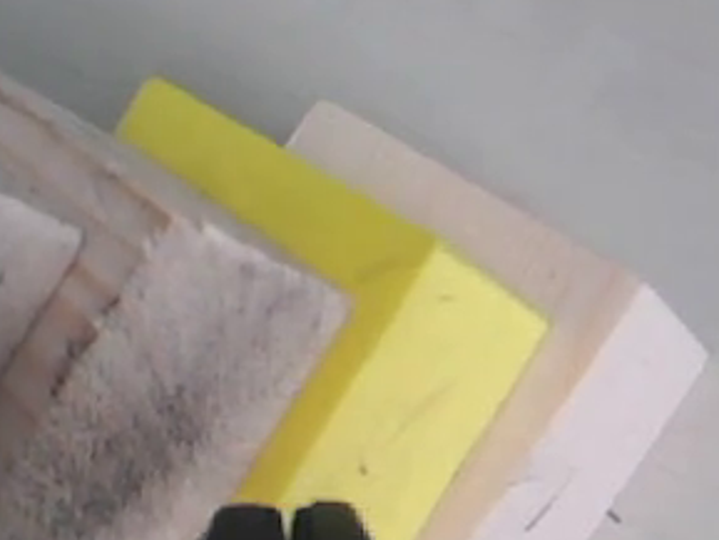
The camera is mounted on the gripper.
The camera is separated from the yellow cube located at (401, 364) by 178 mm.
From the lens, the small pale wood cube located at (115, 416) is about 139 mm away.
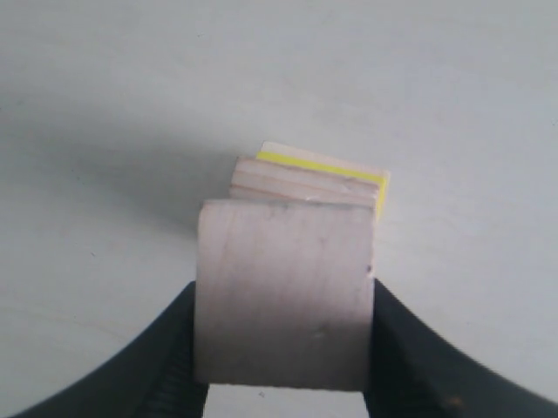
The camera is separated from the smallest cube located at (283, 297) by 100 mm.
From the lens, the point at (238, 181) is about 148 mm away.
